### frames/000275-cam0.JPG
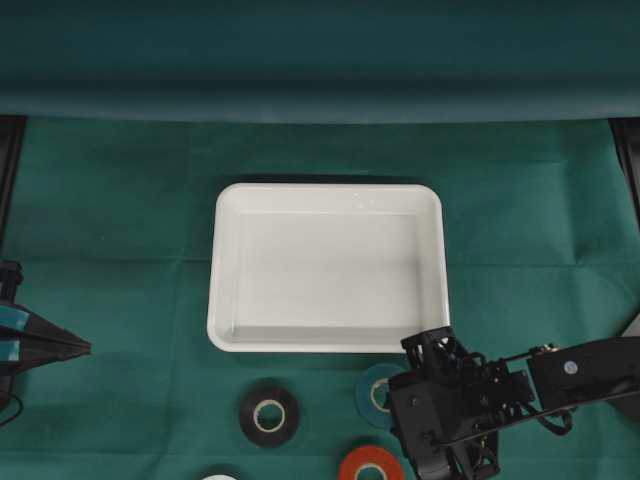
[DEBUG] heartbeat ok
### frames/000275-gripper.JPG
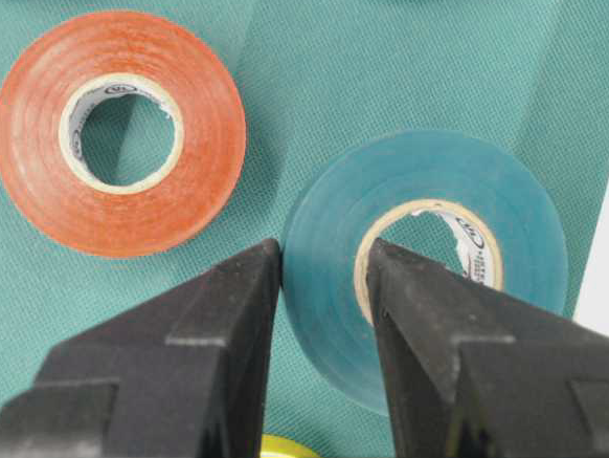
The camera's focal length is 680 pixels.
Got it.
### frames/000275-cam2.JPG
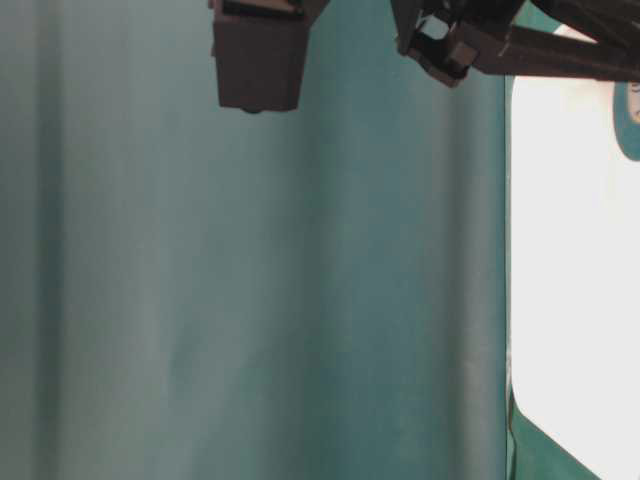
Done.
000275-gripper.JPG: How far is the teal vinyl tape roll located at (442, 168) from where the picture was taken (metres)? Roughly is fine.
0.17m.
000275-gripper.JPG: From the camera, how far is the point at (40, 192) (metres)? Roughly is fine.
0.20m.
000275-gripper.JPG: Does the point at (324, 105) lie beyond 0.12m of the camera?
Yes.
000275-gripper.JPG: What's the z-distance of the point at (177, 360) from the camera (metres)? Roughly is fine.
0.08m.
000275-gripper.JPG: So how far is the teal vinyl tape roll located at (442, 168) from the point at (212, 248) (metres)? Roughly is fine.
0.09m.
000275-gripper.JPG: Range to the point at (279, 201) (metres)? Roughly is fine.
0.23m.
